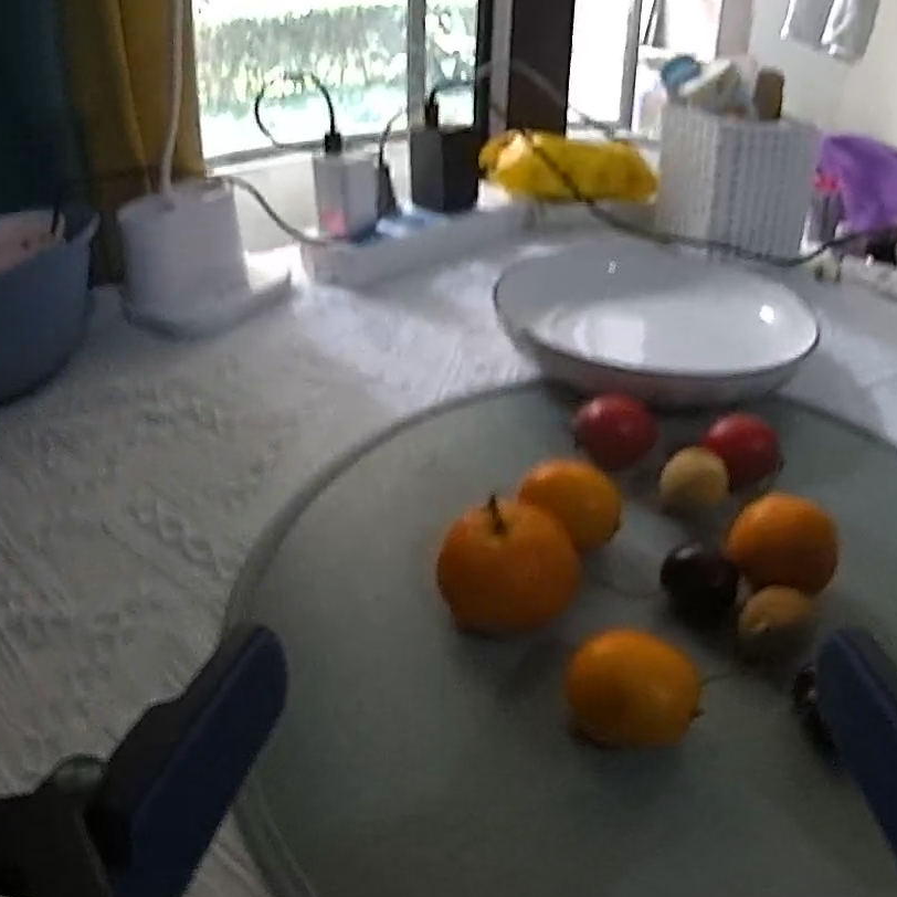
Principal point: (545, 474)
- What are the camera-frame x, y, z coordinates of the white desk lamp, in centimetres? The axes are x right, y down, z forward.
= -23.1, -11.8, 38.4
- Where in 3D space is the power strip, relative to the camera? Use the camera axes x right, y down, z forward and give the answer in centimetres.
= -10.8, -13.6, 44.0
